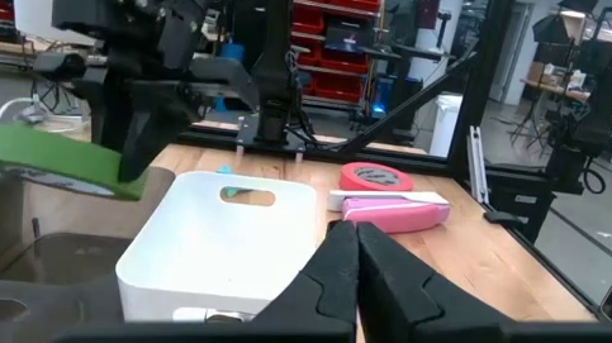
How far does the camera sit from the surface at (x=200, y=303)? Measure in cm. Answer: Estimated at 25.1 cm.
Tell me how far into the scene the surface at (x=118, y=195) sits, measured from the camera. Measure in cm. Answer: 32.5 cm from the camera.
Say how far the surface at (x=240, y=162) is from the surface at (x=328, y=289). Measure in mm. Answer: It's about 657 mm.
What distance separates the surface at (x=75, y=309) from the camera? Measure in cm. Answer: 25.3 cm or so.
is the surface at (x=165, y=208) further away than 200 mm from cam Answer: Yes
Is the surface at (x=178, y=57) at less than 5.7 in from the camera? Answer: No
